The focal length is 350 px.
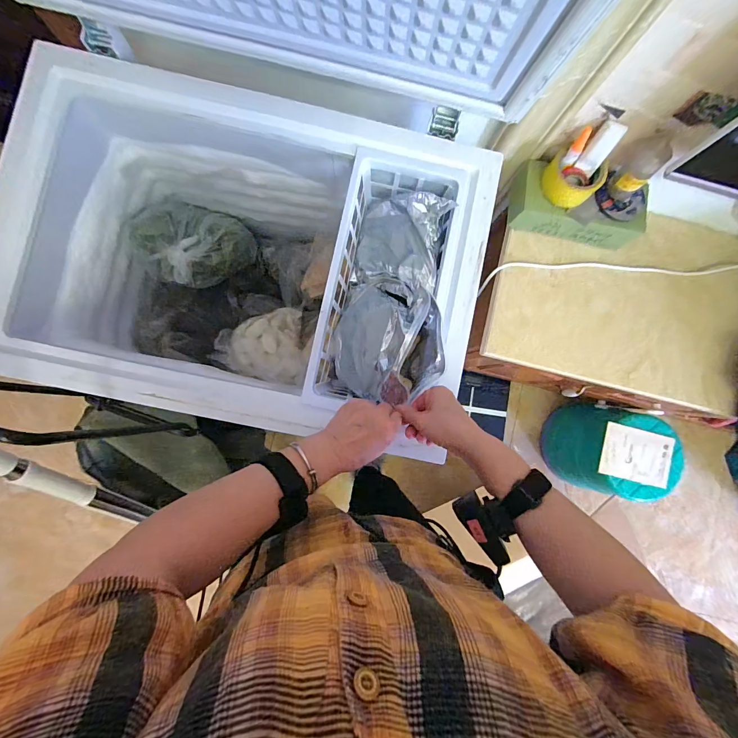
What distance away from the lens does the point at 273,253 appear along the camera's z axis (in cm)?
91.1

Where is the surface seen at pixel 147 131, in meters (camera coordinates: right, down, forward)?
(-0.372, -0.399, 0.591)

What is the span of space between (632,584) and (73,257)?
881 millimetres

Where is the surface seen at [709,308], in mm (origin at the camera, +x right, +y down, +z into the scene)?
(770, -137, 793)

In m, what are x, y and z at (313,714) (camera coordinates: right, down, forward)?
(-0.024, 0.147, 0.150)

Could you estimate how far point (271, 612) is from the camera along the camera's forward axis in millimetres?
196

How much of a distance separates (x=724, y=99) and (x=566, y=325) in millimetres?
404

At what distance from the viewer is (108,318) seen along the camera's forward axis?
0.718 metres

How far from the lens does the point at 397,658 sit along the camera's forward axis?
6.90 inches

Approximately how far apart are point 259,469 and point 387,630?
0.670 ft

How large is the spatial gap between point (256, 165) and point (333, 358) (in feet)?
1.284

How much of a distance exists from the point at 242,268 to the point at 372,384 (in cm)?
52.3

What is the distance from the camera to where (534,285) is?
29.95 inches

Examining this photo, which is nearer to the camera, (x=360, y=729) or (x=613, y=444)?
(x=360, y=729)

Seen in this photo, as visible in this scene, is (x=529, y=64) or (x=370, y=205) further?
(x=370, y=205)

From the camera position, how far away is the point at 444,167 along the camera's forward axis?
550 millimetres

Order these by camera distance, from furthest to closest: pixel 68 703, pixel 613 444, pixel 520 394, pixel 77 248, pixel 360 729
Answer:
pixel 520 394 > pixel 613 444 > pixel 77 248 > pixel 68 703 > pixel 360 729

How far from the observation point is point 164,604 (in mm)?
229

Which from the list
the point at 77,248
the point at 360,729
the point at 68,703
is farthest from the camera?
the point at 77,248

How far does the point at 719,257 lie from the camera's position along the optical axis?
2.748 feet

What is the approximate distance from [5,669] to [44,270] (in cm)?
59.2

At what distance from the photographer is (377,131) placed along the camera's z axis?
56.2 cm

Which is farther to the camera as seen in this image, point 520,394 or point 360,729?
point 520,394
